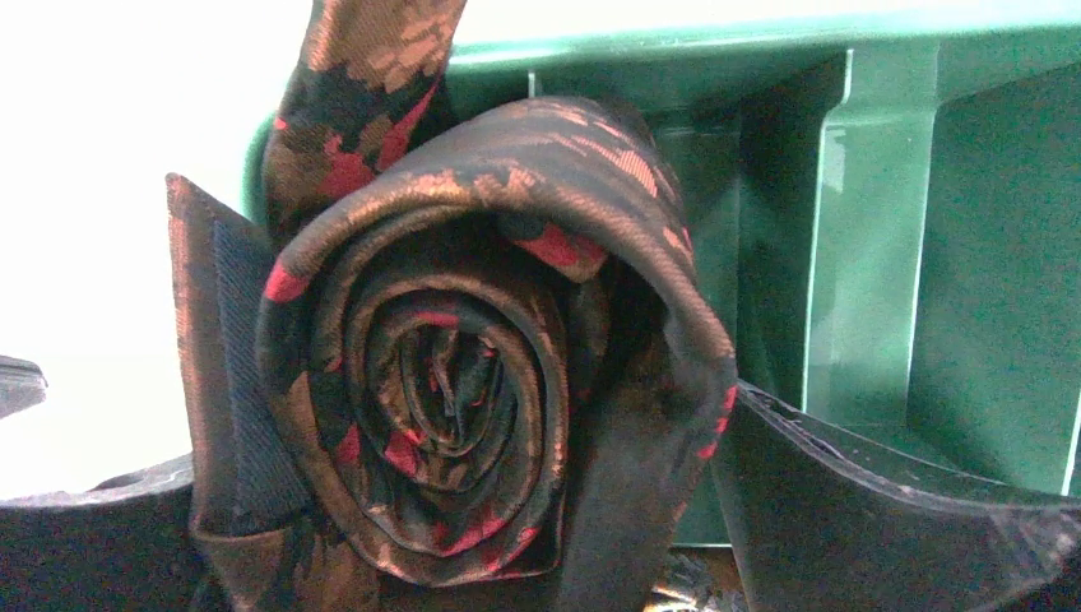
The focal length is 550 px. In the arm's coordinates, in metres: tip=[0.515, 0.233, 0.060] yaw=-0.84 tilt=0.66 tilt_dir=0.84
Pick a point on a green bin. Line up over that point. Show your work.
Green bin: pixel (892, 255)
Going straight down, the gripper lands at: (556, 332)
Gap right in the image ≈ 0.112 m
Gap up in the image ≈ 0.029 m
Image right, in the arm's axes = (cos(yaw), sin(yaw)) = (cos(-0.84), sin(-0.84)) = (0.667, -0.745)
Image up, in the arm's axes = (-sin(yaw), cos(yaw)) = (0.745, 0.667)
Move = gap right × image right + gap up × image up = 0.112 × (0.667, -0.745) + 0.029 × (0.745, 0.667) = (0.096, -0.064) m
New position = tip + move = (0.515, 0.233) + (0.096, -0.064) = (0.611, 0.169) m
Length of the move = √(0.096² + (-0.064)²) = 0.115 m
Already lined up (within 0.02 m)? 0.115 ≥ 0.02, so no
